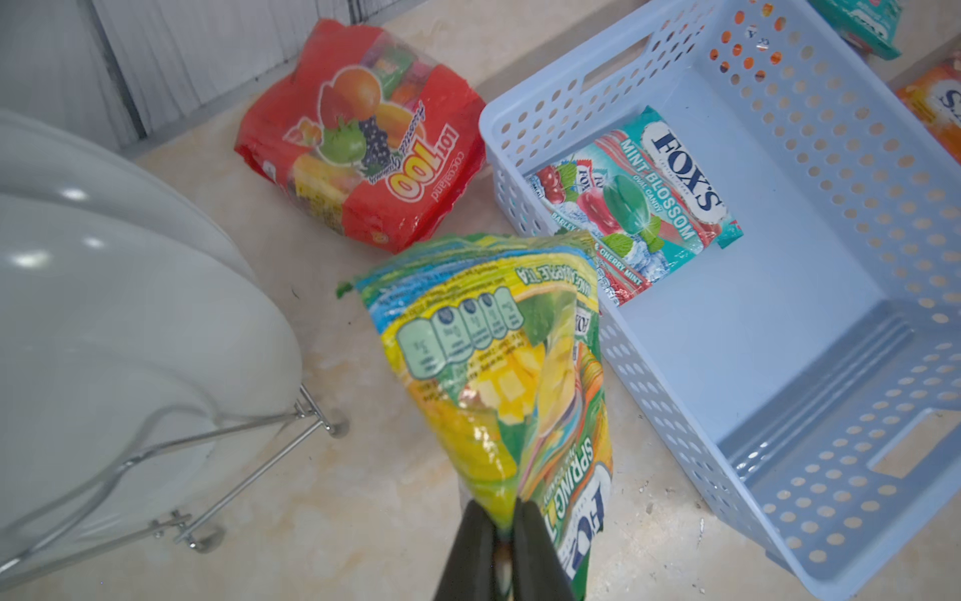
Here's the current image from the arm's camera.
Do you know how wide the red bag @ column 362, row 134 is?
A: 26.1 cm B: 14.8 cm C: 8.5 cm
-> B
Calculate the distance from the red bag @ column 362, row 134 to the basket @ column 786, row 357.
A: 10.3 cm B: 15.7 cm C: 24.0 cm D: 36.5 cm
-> D
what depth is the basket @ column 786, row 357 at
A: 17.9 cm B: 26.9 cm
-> B
